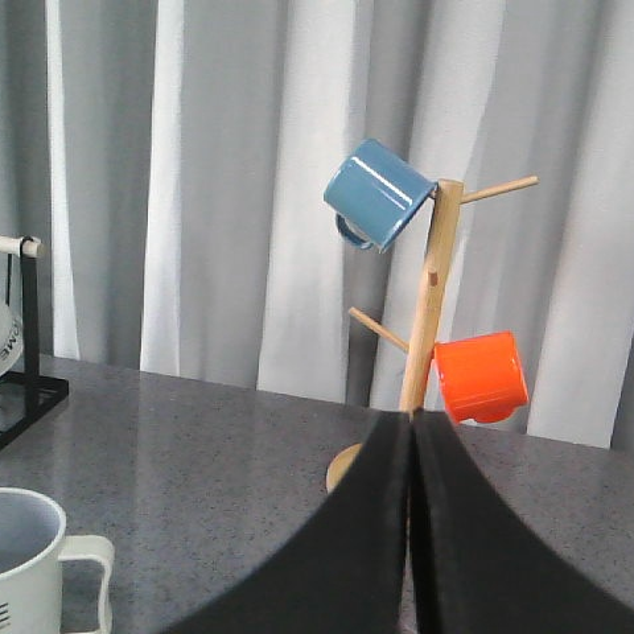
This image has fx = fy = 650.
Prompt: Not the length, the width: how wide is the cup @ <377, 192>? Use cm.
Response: 6.8

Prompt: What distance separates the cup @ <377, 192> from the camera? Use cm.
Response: 50.4

